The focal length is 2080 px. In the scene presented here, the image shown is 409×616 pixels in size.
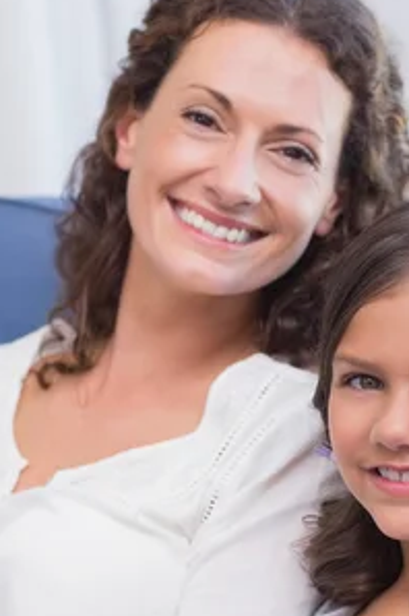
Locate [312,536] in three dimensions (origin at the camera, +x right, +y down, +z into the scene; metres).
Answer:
(0.09, 0.18, 1.65)

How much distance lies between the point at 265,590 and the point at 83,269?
20.6 inches

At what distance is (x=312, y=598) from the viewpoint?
1.64 m

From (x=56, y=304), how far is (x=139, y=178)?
0.95 feet

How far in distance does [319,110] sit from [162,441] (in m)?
0.31

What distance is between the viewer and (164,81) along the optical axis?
6.16 feet

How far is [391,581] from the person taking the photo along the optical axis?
162cm

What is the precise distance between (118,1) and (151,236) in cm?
193

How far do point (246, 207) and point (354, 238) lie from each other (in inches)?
3.7

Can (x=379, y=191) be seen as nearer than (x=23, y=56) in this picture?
Yes

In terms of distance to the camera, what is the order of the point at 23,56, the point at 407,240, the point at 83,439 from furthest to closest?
the point at 23,56 > the point at 83,439 > the point at 407,240

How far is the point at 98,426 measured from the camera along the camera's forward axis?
1.86 meters

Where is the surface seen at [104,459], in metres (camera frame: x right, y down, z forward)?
(-0.09, 0.13, 1.77)

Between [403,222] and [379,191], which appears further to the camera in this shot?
[379,191]

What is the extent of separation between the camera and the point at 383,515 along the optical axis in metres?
1.51

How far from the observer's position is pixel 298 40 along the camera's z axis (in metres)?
1.78

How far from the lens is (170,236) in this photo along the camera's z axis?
1.80 metres

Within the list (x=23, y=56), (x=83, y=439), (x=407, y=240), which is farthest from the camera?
(x=23, y=56)

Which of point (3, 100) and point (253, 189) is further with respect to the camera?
point (3, 100)

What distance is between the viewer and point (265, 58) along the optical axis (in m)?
1.77

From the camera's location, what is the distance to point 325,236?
1867 millimetres

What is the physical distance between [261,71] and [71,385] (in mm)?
371

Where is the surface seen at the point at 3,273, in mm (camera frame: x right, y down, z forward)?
(-212, -36, 2191)
